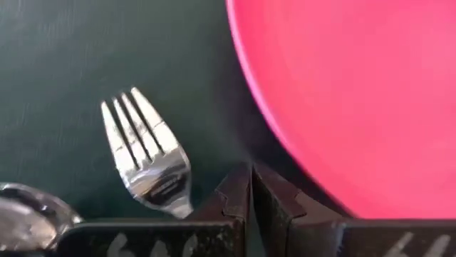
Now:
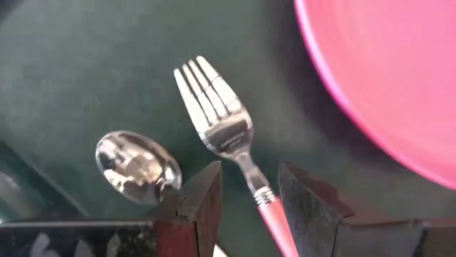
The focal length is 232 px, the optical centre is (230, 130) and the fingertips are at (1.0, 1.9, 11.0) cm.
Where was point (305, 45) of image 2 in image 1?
[247, 87]
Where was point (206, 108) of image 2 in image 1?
[136, 152]
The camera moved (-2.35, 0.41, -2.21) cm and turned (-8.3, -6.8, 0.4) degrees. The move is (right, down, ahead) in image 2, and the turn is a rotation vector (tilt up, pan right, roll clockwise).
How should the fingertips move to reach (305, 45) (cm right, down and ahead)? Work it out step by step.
Same point in image 1: (247, 87)
Lens distortion: small
Corrected for the turn = (247, 87) rotated by (8.3, 6.8, -0.4) degrees = (276, 50)
Shift in x = 276 - 305 = -29 px
Pixels from centre = 276 - 230 = 46 px
Depth = (focal length * move right - pixels from centre * move ahead) / shift = (232 * (-2.35) - 46 * (-2.21)) / (-29) = (-545.2 - (-101.66)) / (-29) = -443.54 / (-29) = 15.3 cm
Right of the camera = (x - centre x) * depth / focal length = (305 - 230) * 15.3 / 232 = 4.9 cm
Down from the camera = (y - centre y) * depth / focal length = (45 - 130) * 15.3 / 232 = -5.6 cm
Offset = (right, down, depth) - fingertips = (4.9, -5.6, 15.3) - (1.0, 1.9, 11.0) = (3.9, -7.5, 4.3) cm
Between the fingers? no
